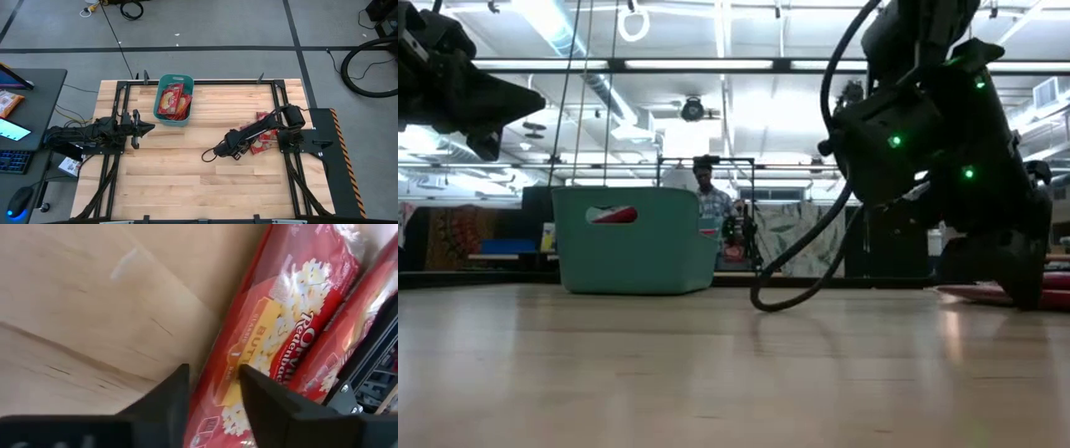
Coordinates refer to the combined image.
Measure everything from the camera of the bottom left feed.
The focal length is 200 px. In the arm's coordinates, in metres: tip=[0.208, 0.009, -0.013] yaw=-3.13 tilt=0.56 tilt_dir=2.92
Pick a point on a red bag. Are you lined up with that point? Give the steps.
Red bag: at (280, 330)
Where the gripper would land: (216, 371)
Error right in the picture ≈ 0.033 m
Error up in the picture ≈ 0.020 m
Picture right, in the arm's axes = (cos(yaw), sin(yaw)) = (cos(-3.13), sin(-3.13)) = (-1.000, -0.012)
Picture up, in the arm's axes = (-sin(yaw), cos(yaw)) = (0.012, -1.000)
Move = error right · picture right + error up · picture up = 0.033 · (-1.000, -0.012) + 0.020 · (0.012, -1.000) = (-0.033, -0.020) m
Target = tip + move = (0.208, 0.009) + (-0.033, -0.020) = (0.175, -0.011) m
Distance to move = √((-0.033)² + (-0.020)²) = 0.039 m
Lined up (within 0.02 m)? 0.039 ≥ 0.02, so no
